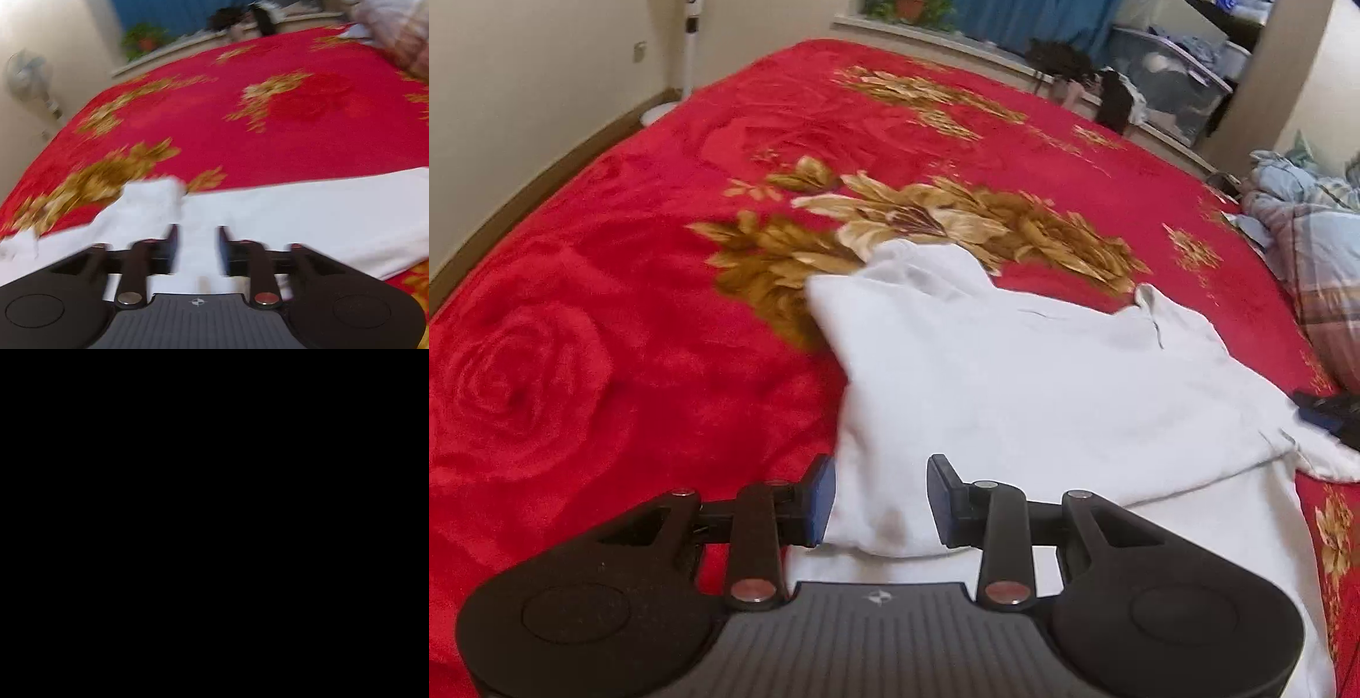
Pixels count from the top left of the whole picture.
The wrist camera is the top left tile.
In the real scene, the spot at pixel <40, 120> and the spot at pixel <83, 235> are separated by 2.0 metres, point to point.
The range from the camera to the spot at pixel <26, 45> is 1.4 metres.
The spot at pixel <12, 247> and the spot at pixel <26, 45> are 2.2 metres apart.
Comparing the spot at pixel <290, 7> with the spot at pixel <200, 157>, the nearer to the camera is the spot at pixel <200, 157>.
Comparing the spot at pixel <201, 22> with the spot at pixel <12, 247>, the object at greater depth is the spot at pixel <201, 22>.
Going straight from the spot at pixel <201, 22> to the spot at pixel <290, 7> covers 0.9 metres.
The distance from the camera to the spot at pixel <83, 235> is 0.3 metres.
